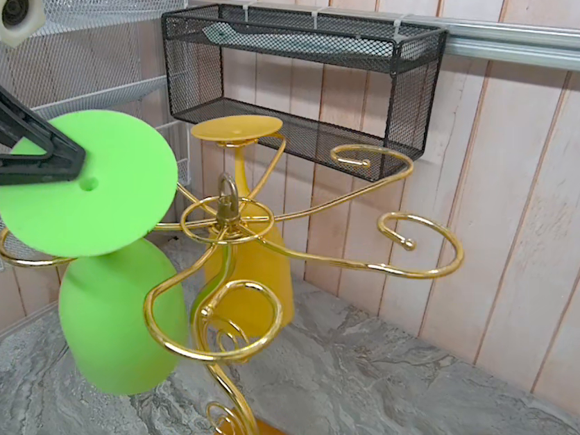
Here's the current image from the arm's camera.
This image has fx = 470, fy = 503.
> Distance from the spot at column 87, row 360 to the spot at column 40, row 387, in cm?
I'd say 38.3 centimetres.
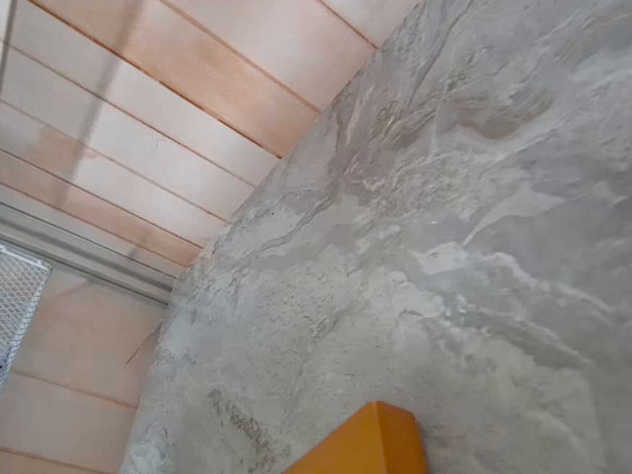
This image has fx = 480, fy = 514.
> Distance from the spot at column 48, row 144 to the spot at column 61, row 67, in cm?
I'd say 10.2 centimetres.
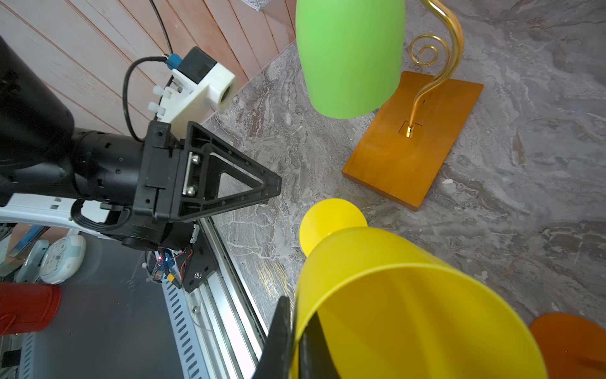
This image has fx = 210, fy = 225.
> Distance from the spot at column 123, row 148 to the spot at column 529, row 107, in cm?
I'd say 50.9 centimetres.
